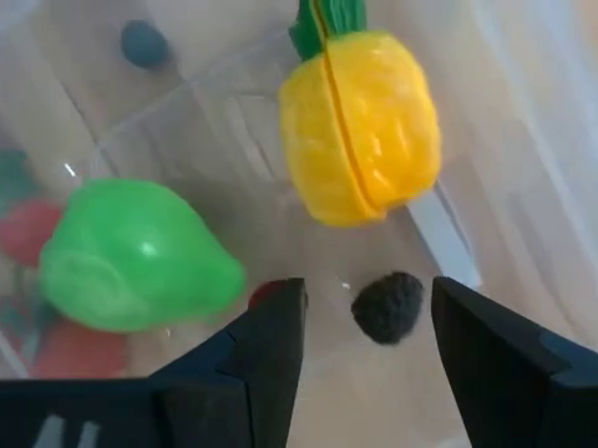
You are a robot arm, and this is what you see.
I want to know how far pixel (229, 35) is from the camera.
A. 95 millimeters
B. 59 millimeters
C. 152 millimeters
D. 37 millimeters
C.
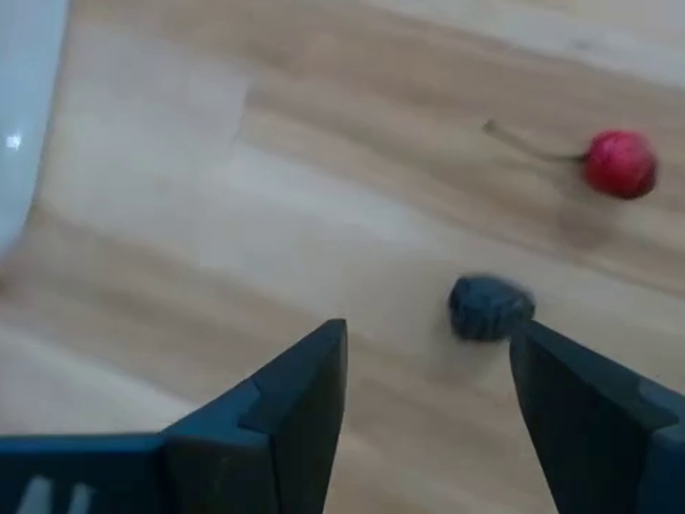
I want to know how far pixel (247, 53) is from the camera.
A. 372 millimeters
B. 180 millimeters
B.
